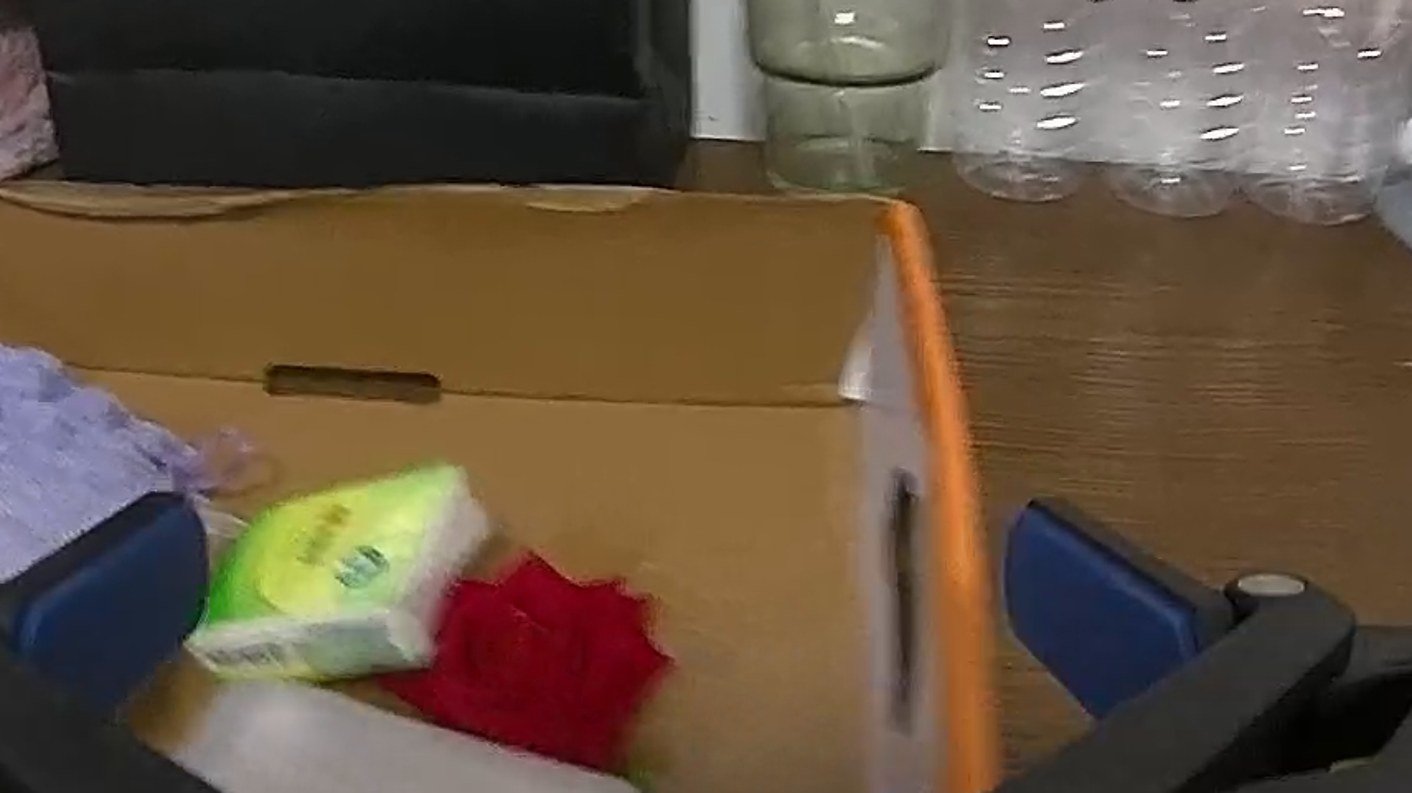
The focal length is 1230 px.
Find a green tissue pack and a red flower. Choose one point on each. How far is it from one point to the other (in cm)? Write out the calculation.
Green tissue pack: pixel (335, 586), depth: about 26.0 cm
Red flower: pixel (545, 660), depth: about 24.6 cm
Offset across the image: about 4.9 cm
Depth offset = 26.0 - 24.6 = 1.4 cm
Straight-line distance = sqrt(offset across the image^2 + depth offset^2) = sqrt(4.9^2 + 1.4^2) = 5.1 cm
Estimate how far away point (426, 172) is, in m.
0.457
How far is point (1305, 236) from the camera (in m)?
0.445
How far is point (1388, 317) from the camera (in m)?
0.391
